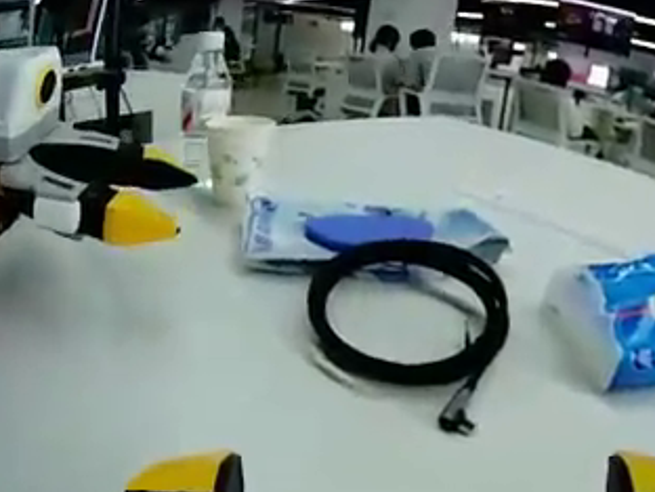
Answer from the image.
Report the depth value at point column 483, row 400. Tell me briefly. It's about 212 mm away.
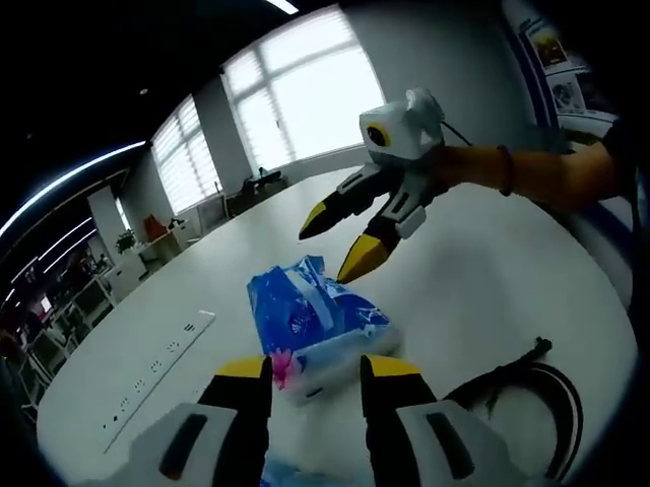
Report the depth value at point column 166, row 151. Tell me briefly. It's about 2777 mm away.
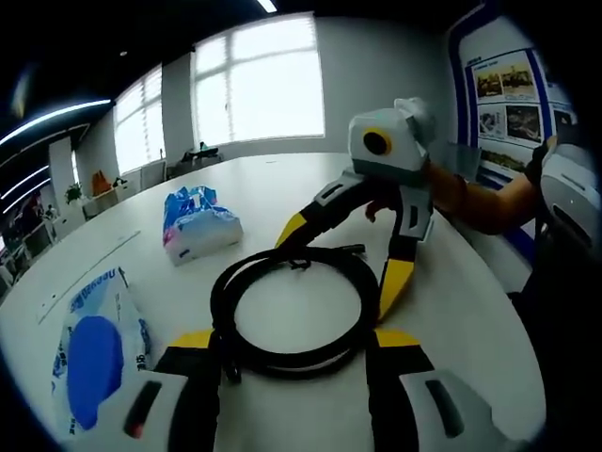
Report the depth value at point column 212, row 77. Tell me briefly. It's about 1744 mm away.
